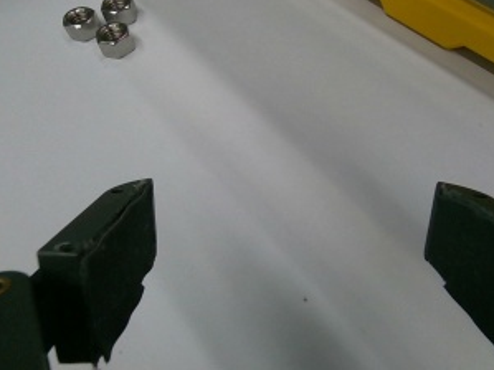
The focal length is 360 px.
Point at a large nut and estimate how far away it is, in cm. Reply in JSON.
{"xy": [118, 9], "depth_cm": 25.3}
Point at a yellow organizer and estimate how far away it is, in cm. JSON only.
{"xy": [458, 23], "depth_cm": 20.3}
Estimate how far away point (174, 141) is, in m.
0.198
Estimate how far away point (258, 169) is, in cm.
18.5
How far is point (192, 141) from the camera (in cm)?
19.8
